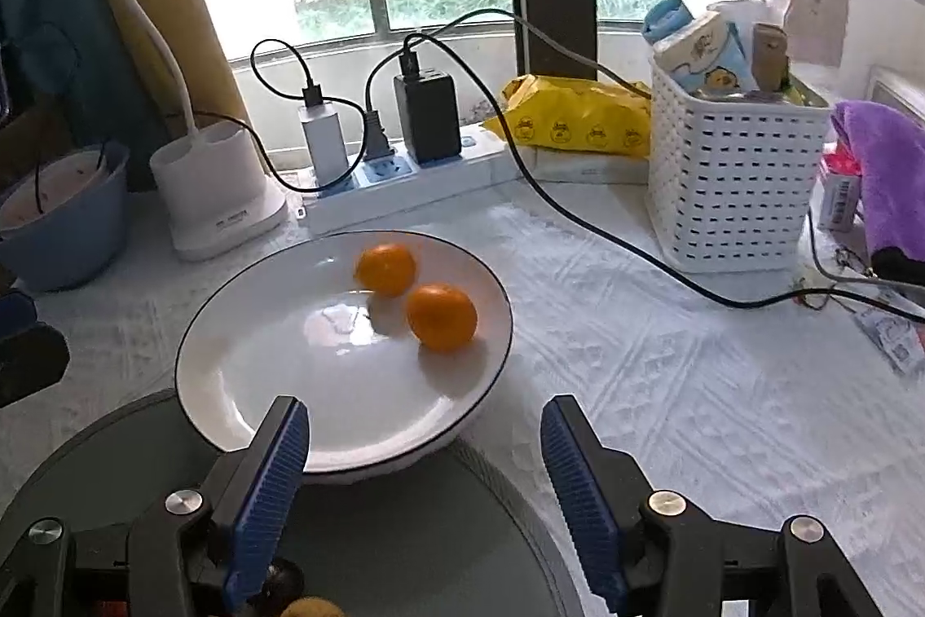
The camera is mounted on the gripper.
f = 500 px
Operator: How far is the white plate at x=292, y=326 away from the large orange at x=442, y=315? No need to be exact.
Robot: Looks like 10 cm.
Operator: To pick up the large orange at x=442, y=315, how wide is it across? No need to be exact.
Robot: Best guess: 4 cm.
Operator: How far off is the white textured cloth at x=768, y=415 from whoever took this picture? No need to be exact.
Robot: The camera is 20 cm from the white textured cloth at x=768, y=415.
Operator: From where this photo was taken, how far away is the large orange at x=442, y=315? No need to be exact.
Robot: Estimated at 25 cm.
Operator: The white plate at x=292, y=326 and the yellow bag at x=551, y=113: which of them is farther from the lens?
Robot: The yellow bag is the farther one.
